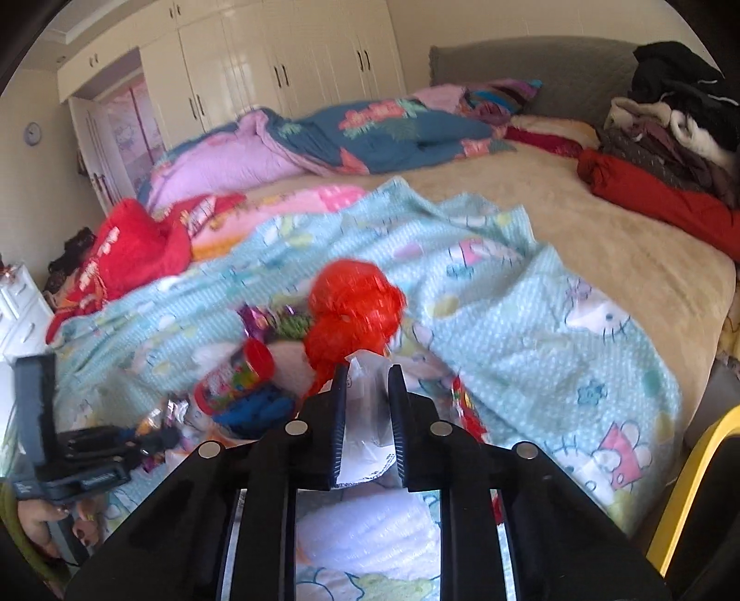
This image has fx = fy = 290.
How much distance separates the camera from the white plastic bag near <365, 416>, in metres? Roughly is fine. 0.11 m.
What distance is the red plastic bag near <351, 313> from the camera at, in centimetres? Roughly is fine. 19 cm.
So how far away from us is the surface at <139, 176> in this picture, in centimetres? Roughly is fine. 236 cm.
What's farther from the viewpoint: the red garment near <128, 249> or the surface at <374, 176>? The surface at <374, 176>.
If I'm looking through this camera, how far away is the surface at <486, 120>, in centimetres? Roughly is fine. 87 cm.
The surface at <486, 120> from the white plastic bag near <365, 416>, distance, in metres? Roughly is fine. 1.16 m.
